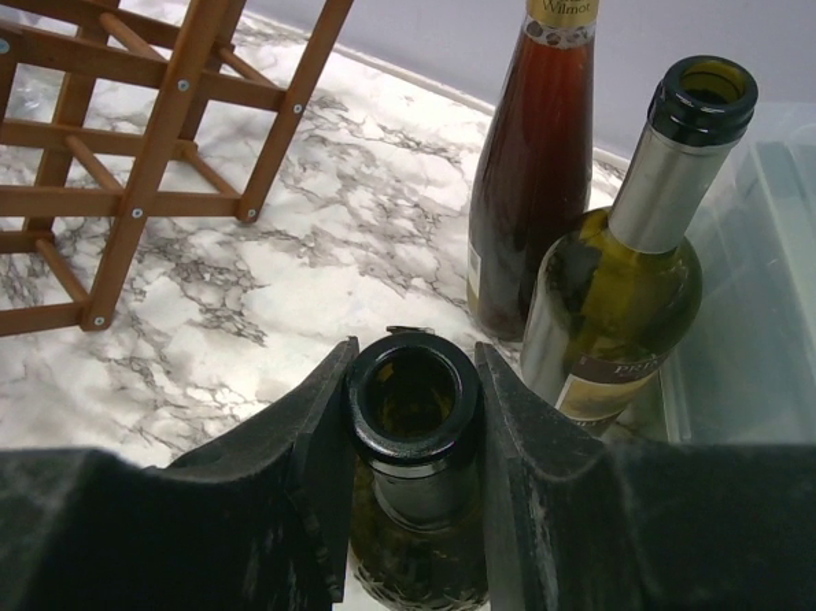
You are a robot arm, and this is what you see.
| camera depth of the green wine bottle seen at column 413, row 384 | 126 mm. |
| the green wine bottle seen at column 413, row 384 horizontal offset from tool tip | Left 1 mm. |
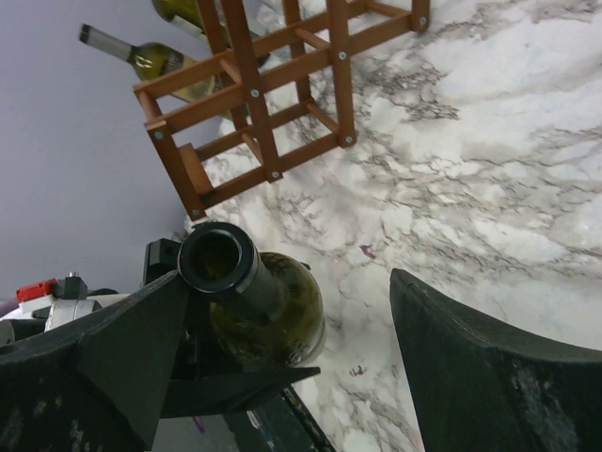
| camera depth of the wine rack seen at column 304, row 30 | 460 mm. |
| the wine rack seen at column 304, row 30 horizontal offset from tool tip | Right 8 mm. |
